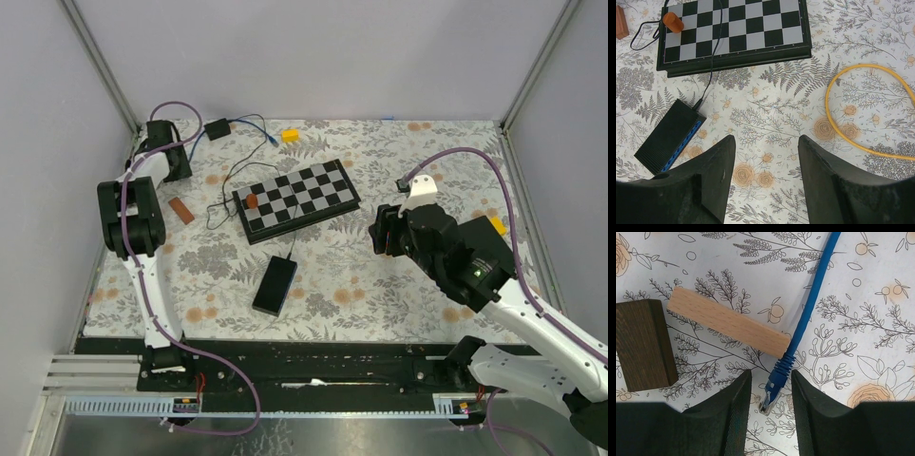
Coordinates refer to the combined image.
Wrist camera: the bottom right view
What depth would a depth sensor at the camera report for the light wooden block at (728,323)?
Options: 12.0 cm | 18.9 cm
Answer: 12.0 cm
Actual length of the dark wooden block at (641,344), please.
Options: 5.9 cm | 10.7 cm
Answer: 5.9 cm
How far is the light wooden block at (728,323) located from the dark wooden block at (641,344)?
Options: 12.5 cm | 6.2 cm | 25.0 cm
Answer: 6.2 cm
